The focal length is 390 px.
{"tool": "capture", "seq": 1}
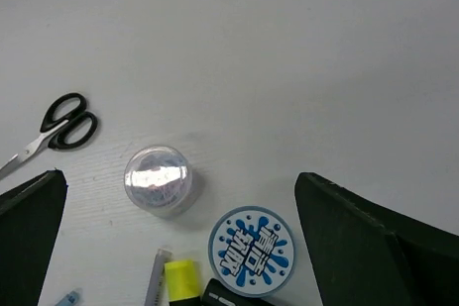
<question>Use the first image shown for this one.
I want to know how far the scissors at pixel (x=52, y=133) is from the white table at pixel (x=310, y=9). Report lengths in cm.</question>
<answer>31</answer>
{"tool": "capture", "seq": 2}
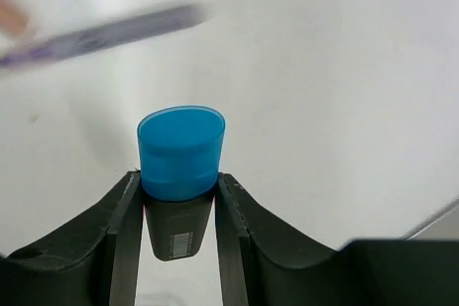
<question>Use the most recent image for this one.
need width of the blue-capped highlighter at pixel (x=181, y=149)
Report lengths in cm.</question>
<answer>2</answer>
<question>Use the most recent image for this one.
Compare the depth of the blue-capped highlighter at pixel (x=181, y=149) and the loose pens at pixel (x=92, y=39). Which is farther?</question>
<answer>loose pens</answer>
